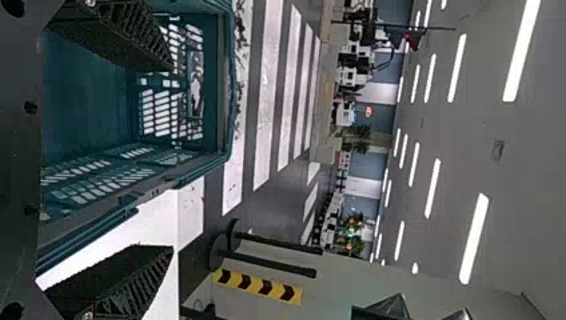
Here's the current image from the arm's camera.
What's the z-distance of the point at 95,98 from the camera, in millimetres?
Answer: ~360 mm
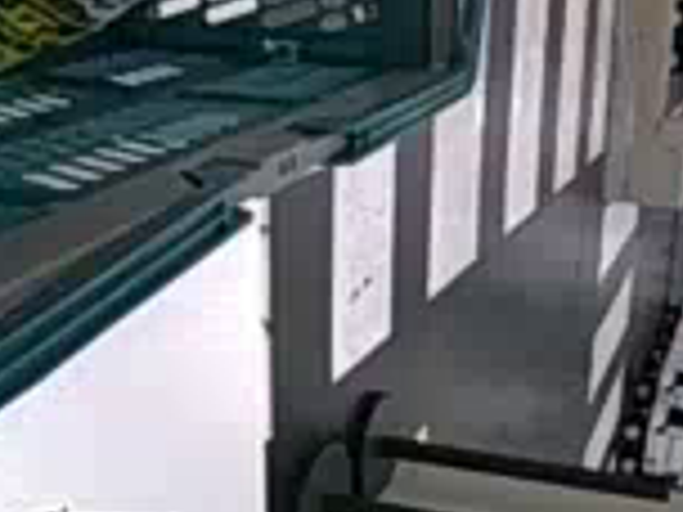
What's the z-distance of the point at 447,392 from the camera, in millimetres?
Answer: ~3375 mm
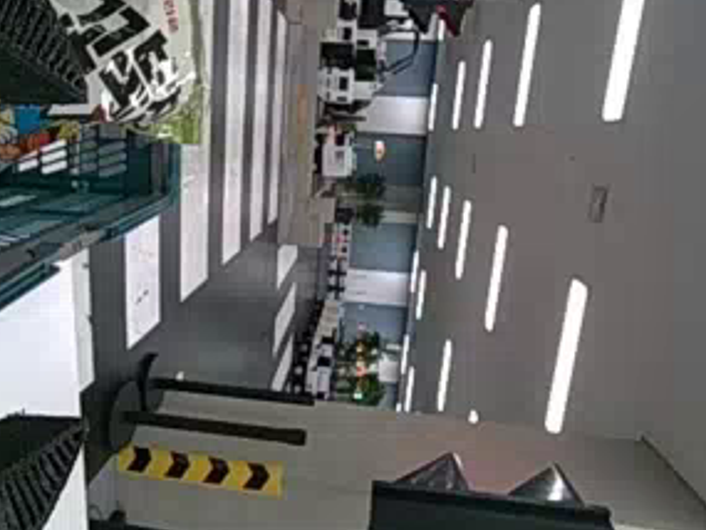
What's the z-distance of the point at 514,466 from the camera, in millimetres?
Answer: ~2761 mm
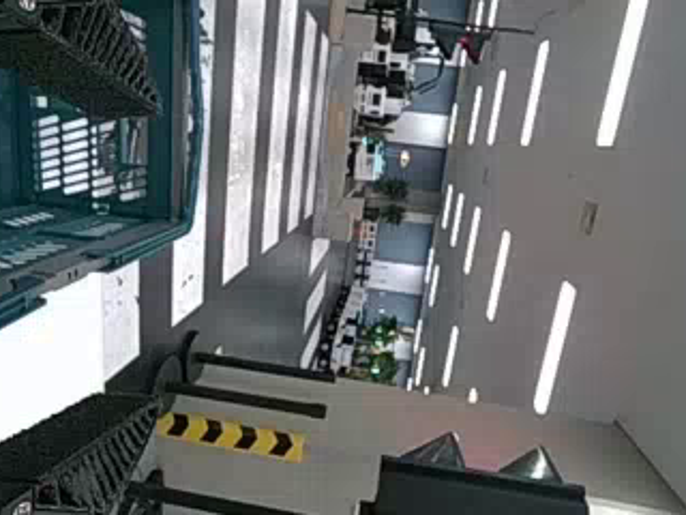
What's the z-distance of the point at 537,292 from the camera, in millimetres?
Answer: ~4858 mm
